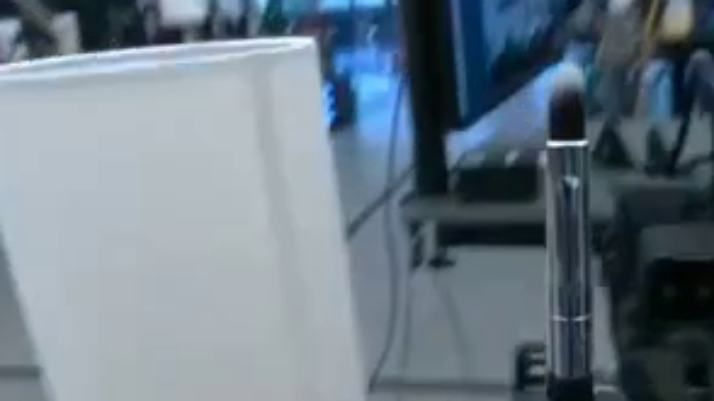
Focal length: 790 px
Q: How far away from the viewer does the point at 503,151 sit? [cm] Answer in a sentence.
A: That's 105.1 centimetres.
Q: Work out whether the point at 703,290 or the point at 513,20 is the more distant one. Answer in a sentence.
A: The point at 513,20 is further away.
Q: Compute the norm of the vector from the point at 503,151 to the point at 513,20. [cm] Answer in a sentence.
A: I'd say 22.1 centimetres.
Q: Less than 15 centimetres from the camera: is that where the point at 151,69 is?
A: no
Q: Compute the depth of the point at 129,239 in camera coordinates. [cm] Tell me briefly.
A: 34.1 centimetres from the camera.
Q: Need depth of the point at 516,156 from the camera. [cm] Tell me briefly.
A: Looks like 102.9 centimetres.
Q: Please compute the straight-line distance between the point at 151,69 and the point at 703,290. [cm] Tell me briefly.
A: About 28.1 centimetres, straight-line.
